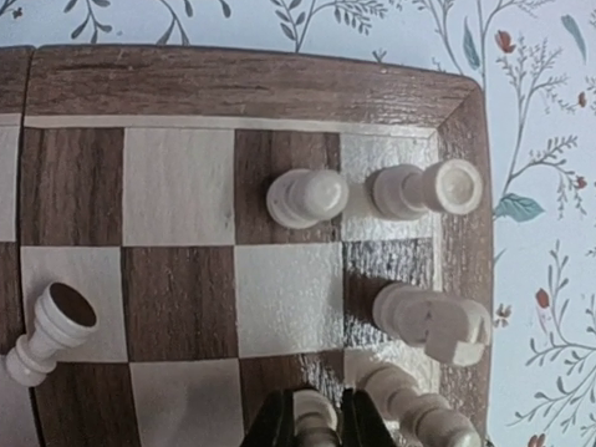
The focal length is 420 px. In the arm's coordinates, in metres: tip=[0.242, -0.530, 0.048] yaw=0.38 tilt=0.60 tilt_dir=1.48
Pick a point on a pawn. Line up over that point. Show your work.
Pawn: at (66, 321)
Going straight down, the gripper lands at: (318, 407)
Error right in the picture ~ -0.059 m
Error up in the picture ~ 0.022 m
Picture right, in the arm's axes = (cos(yaw), sin(yaw)) = (cos(0.38), sin(0.38)) = (0.929, 0.371)
Picture up, in the arm's axes = (-sin(yaw), cos(yaw)) = (-0.371, 0.929)
Move = error right * picture right + error up * picture up = -0.059 * (0.929, 0.371) + 0.022 * (-0.371, 0.929) = (-0.063, -0.001) m
Target = tip + move = (0.242, -0.530) + (-0.063, -0.001) = (0.179, -0.531) m
Distance to move = sqrt((-0.063)**2 + (-0.001)**2) = 0.063 m
Lined up before the move (within 0.02 m)? 0.063 >= 0.02, so no
